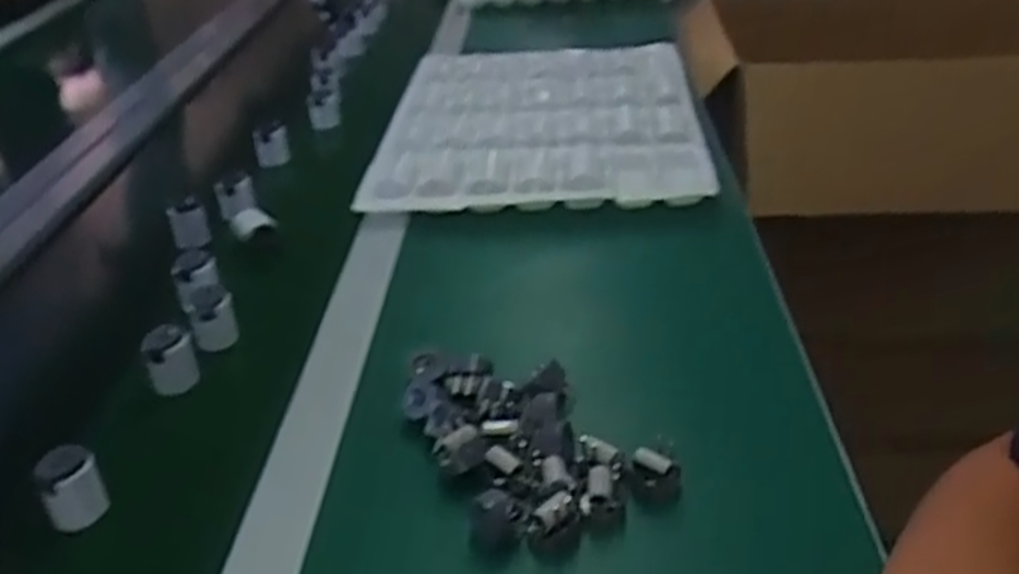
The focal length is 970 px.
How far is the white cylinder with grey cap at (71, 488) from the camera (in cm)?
56.4
